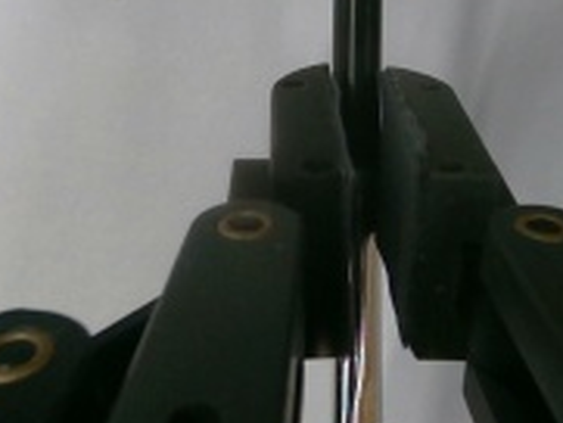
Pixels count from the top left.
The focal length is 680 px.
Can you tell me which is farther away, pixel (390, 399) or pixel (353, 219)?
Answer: Pixel (390, 399)
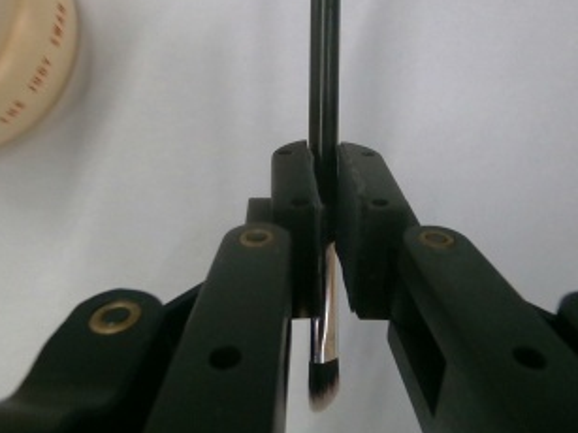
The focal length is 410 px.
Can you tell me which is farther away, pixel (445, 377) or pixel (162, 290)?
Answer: Pixel (162, 290)
